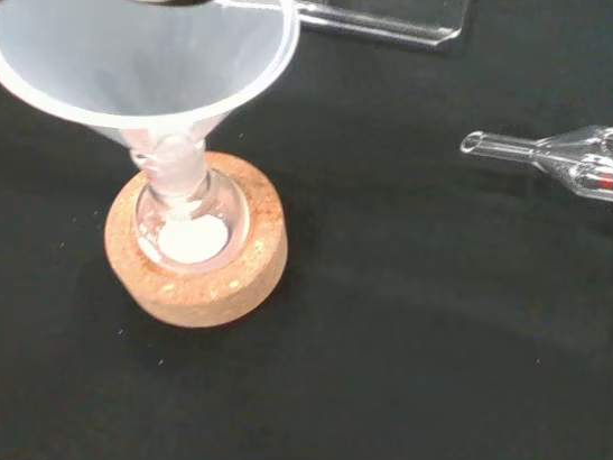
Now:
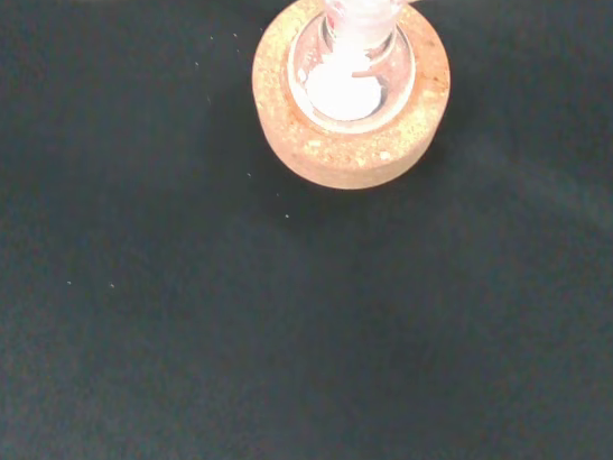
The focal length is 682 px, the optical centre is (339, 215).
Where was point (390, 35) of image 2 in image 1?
[207, 177]
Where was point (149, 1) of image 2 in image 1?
[14, 200]
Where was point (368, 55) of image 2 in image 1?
[193, 198]
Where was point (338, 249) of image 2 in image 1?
[213, 383]
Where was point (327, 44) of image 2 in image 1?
[156, 198]
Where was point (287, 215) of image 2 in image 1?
[160, 362]
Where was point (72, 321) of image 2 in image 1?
out of view
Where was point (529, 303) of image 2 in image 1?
[397, 394]
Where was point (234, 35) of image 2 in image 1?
[94, 213]
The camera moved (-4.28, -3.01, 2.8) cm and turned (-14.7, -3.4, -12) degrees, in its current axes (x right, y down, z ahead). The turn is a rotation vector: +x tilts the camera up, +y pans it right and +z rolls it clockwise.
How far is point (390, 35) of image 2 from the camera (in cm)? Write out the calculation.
Same point in image 1: (207, 177)
Lens distortion: small
Corrected for the turn = (207, 177) rotated by (14.7, 3.4, 12) degrees = (273, -27)
Disparity in x = 273 - 390 = -117 px
Pixels from centre = 273 - 339 = -66 px
Depth = (focal length * move right - pixels from centre * move ahead) / disparity = (682 * (-4.28) - (-66) * 2.8) / (-117) = (-2918.96 - (-184.8)) / (-117) = -2734.16 / (-117) = 23.4 cm
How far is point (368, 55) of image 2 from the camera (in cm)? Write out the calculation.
Same point in image 1: (193, 198)
Lens distortion: small
Corrected for the turn = (193, 198) rotated by (14.7, 3.4, 12) degrees = (255, -7)
Disparity in x = 255 - 368 = -113 px
Pixels from centre = 255 - 339 = -84 px
Depth = (focal length * move right - pixels from centre * move ahead) / disparity = (682 * (-4.28) - (-84) * 2.8) / (-113) = (-2918.96 - (-235.2)) / (-113) = -2683.76 / (-113) = 23.8 cm
